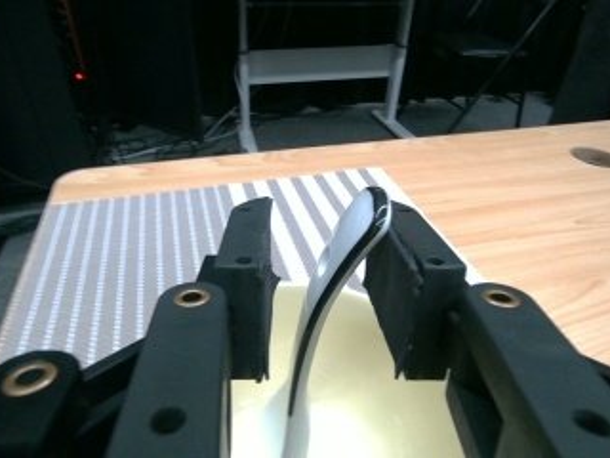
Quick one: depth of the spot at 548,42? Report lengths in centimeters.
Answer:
237cm
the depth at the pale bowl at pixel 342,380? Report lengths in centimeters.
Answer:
18cm
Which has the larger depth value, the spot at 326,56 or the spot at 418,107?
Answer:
The spot at 418,107
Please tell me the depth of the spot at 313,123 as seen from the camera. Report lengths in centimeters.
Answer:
216cm
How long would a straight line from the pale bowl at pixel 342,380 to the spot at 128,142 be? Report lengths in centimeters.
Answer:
199cm
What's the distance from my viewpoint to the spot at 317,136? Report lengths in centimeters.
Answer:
201cm
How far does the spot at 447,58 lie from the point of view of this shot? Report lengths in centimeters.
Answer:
179cm
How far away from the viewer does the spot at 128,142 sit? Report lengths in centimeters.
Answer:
192cm
